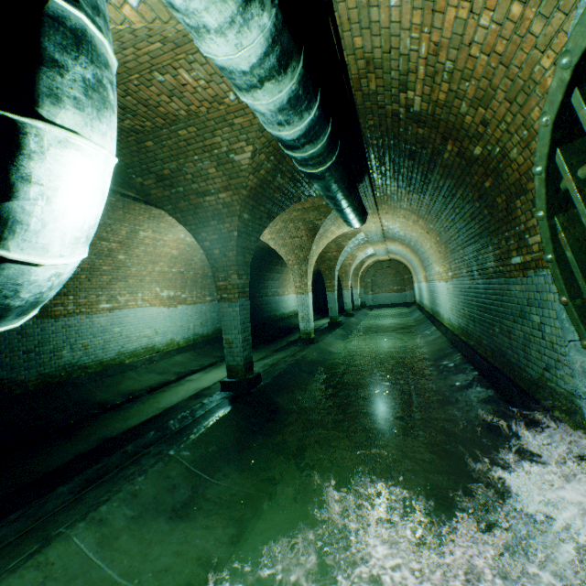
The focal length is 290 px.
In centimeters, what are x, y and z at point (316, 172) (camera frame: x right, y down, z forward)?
(30, -156, 380)

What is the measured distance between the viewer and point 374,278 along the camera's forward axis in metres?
29.3

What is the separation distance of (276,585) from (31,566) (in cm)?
188

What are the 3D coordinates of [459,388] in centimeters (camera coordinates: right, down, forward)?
(315, 181, 555)

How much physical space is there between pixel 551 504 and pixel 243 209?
215 inches

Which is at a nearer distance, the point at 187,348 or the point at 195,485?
the point at 195,485

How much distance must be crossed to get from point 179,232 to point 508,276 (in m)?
8.96

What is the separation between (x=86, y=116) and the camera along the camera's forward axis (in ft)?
3.98

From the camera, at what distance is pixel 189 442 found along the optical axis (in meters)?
3.96

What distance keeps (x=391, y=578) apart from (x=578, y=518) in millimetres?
1535

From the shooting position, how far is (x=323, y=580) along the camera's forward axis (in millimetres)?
2377

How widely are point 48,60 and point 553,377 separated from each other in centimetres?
473

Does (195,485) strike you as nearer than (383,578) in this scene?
No

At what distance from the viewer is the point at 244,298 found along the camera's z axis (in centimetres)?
616

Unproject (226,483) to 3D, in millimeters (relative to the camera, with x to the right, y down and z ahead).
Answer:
(-786, 2260, 3469)

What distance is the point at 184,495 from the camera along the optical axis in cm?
321

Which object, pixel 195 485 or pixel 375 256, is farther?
pixel 375 256

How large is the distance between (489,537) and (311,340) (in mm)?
8162

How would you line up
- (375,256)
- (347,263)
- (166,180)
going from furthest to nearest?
(375,256), (347,263), (166,180)

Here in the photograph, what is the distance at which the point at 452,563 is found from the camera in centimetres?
228

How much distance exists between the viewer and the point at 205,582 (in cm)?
231

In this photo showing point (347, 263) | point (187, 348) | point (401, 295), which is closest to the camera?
point (187, 348)

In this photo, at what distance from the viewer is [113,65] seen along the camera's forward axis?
1.40 m
